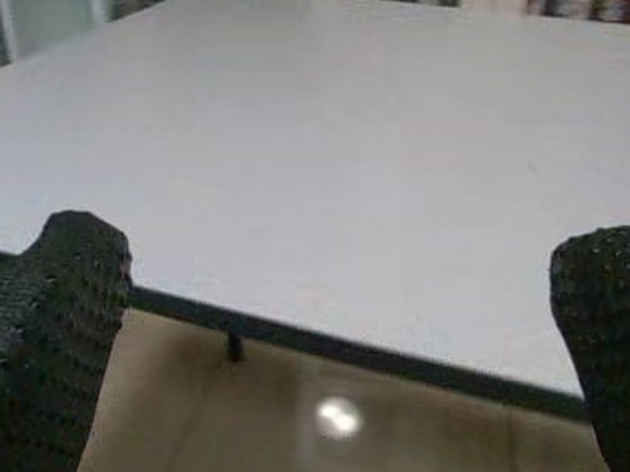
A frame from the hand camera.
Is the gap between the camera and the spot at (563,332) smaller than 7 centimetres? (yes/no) No.
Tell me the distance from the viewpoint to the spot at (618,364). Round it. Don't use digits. Nine centimetres.
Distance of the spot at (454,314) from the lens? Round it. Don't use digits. Thirty-three centimetres.
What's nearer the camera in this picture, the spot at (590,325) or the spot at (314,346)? The spot at (590,325).
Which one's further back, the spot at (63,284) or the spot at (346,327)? The spot at (346,327).
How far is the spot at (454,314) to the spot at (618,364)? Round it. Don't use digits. Twenty-five centimetres.
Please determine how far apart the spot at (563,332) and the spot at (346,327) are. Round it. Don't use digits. Twenty-two centimetres.
